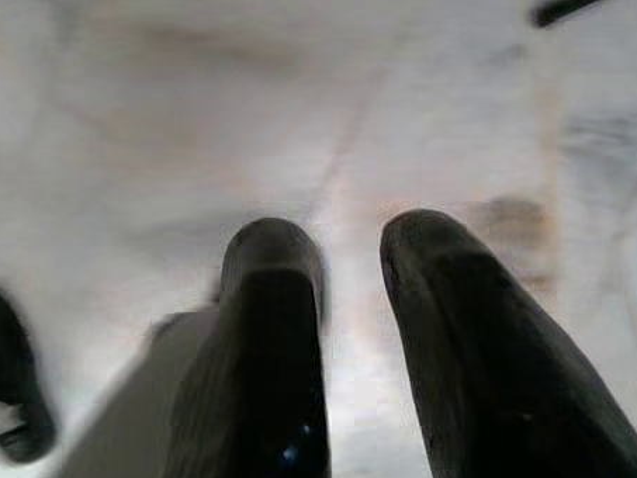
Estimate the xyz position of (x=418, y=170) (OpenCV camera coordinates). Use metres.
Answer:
(0.105, -0.073, 0.608)

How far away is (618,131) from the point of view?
62.0cm

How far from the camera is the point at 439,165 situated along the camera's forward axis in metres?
0.609

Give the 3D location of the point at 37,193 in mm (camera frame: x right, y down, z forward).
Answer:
(-303, -49, 594)

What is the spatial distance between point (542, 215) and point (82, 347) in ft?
1.680

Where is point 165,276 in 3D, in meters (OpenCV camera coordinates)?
(-0.163, 0.040, 0.599)

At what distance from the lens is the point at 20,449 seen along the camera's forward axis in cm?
57.0

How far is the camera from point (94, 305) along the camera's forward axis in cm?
59.9

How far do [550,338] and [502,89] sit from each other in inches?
23.39

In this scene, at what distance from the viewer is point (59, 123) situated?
23.40 inches

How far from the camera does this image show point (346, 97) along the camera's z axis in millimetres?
602

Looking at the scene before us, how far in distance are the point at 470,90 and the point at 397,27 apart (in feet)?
0.337

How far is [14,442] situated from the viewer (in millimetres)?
565

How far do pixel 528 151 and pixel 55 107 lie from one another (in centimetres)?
51.0

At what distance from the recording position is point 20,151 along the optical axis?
0.595 metres

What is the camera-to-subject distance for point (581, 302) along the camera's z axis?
629mm

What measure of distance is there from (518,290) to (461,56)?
583 mm

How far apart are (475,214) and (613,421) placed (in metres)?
0.569
